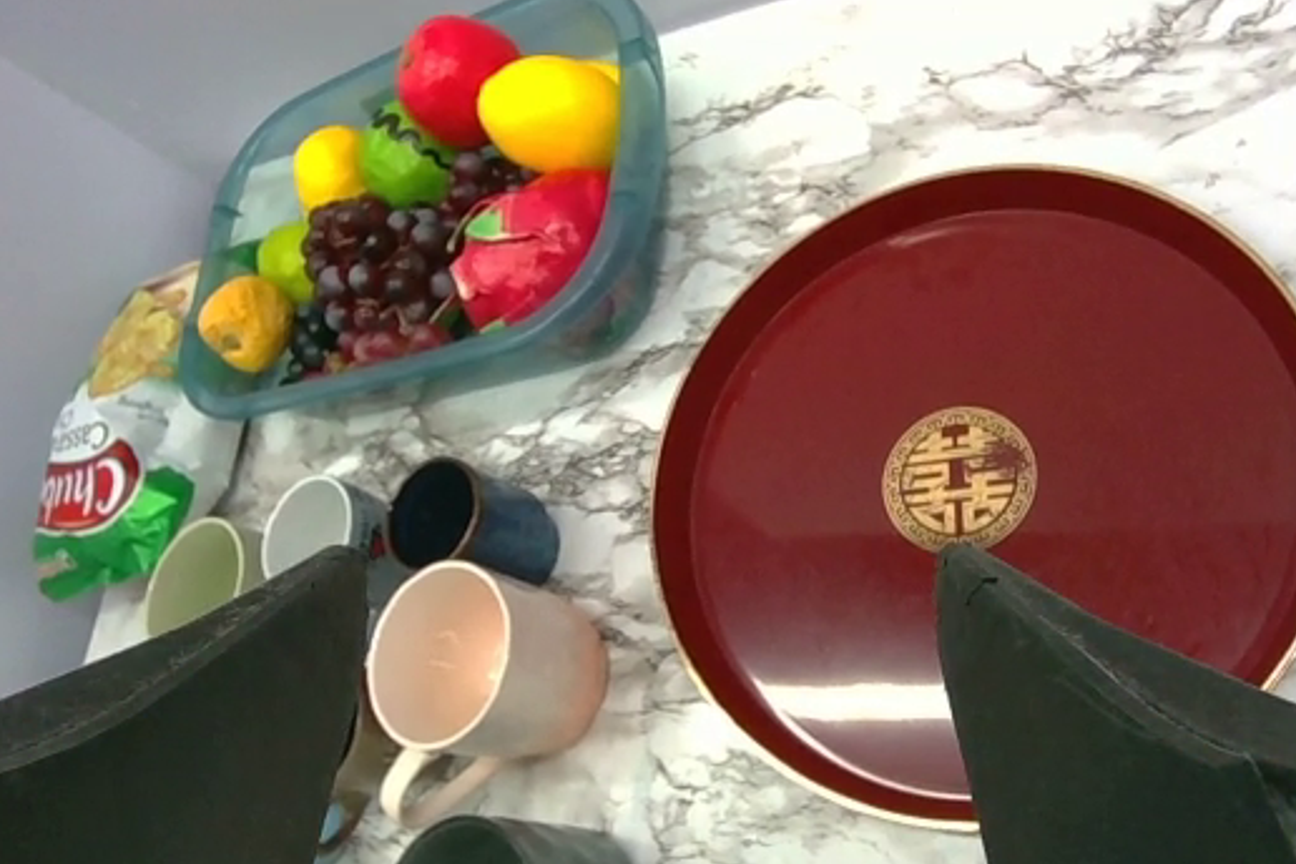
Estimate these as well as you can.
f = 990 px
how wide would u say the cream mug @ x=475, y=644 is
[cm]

About 10.9 centimeters

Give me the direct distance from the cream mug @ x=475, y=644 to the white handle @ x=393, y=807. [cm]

About 9.1 centimeters

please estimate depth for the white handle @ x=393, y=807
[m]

About 0.457 meters

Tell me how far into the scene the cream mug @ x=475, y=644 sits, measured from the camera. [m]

About 0.515 meters

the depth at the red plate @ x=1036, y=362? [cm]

About 45.2 centimeters

